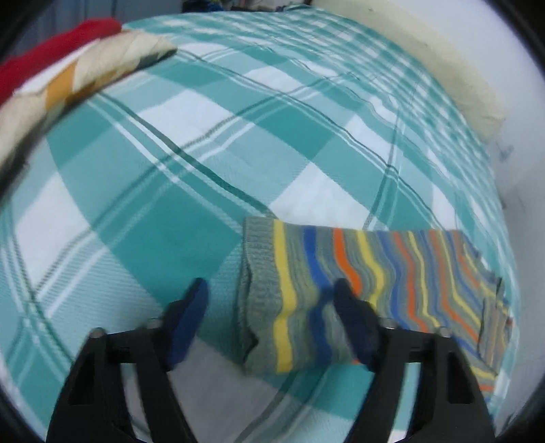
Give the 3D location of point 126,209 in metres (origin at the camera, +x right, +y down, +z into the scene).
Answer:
(-0.098, -0.011, 0.120)

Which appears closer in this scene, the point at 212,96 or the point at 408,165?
the point at 212,96

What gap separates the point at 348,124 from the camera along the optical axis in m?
0.245

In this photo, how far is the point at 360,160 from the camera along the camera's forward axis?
0.700 feet

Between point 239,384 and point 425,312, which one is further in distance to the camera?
point 425,312

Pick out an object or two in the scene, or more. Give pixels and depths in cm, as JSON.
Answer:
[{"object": "teal plaid bedspread", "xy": [204, 153], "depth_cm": 15.8}, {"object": "small striped knit sweater", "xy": [375, 273], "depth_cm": 14.6}]

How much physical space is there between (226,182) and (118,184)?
0.279ft

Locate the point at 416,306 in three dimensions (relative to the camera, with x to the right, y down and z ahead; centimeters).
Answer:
(13.7, 7.5, 15.0)

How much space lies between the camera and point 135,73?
0.639ft

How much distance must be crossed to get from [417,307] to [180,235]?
8.22 inches

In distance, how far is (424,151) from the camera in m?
0.319

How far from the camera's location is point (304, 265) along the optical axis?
0.133m

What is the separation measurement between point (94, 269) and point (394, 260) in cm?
22.7

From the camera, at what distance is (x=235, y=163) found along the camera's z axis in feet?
0.532

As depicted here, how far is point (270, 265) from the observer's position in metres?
0.126

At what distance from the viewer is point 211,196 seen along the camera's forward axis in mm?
143

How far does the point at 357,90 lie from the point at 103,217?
18.13 inches

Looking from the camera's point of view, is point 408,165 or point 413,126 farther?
point 413,126
